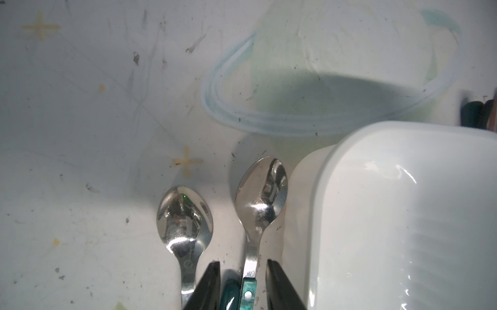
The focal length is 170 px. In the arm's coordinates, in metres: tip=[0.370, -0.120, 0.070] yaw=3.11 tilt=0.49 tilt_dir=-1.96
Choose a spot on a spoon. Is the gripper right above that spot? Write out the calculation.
Spoon: at (185, 225)
Going straight down, the gripper lands at: (232, 224)
Offset right in the picture ≈ -0.037 m
Offset up in the picture ≈ 0.005 m
Picture right, in the arm's axes = (cos(yaw), sin(yaw)) = (cos(3.11), sin(3.11)) = (-1.000, 0.032)
Picture up, in the arm's axes = (-sin(yaw), cos(yaw)) = (-0.032, -1.000)
Move = offset right · picture right + offset up · picture up = -0.037 · (-1.000, 0.032) + 0.005 · (-0.032, -1.000) = (0.037, -0.006) m
Target = tip + move = (0.370, -0.120) + (0.037, -0.006) = (0.407, -0.126) m
Length of the move = √(0.037² + (-0.006)²) = 0.037 m
Lined up (within 0.02 m)? 0.037 ≥ 0.02, so no
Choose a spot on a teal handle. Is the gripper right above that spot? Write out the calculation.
Teal handle: at (249, 282)
Going straight down, the gripper lands at: (232, 224)
Offset right in the picture ≈ 0.013 m
Offset up in the picture ≈ -0.045 m
Picture right, in the arm's axes = (cos(yaw), sin(yaw)) = (cos(3.11), sin(3.11)) = (-1.000, 0.032)
Picture up, in the arm's axes = (-sin(yaw), cos(yaw)) = (-0.032, -1.000)
Move = offset right · picture right + offset up · picture up = 0.013 · (-1.000, 0.032) + (-0.045) · (-0.032, -1.000) = (-0.012, 0.045) m
Target = tip + move = (0.370, -0.120) + (-0.012, 0.045) = (0.358, -0.075) m
Length of the move = √((-0.012)² + 0.045²) = 0.047 m
Lined up (within 0.02 m)? 0.047 ≥ 0.02, so no
